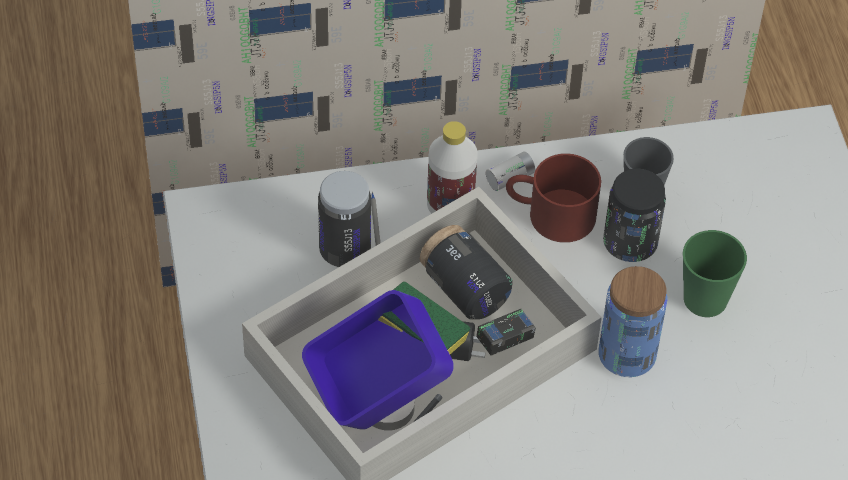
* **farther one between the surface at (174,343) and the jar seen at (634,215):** surface at (174,343)
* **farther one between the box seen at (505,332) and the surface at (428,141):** surface at (428,141)
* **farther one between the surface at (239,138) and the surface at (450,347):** surface at (239,138)
